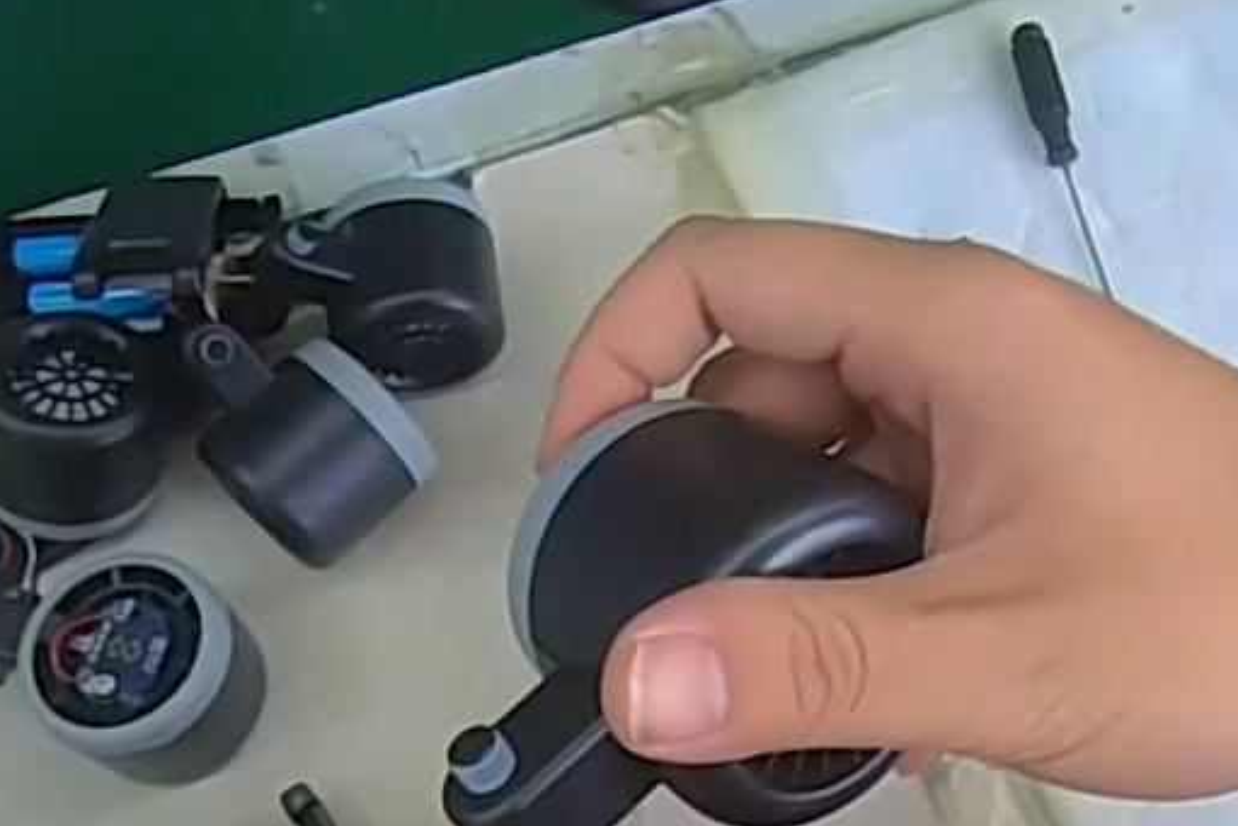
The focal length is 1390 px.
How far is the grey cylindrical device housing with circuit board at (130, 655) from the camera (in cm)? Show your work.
Endpoints: (22, 669), (265, 669)
True size ~ 7.3 cm
Size in the image = 265 - 22 = 243 px
Distance = focal length * true size / size in the image = 1390 * 7.3 / 243 = 41.8 cm
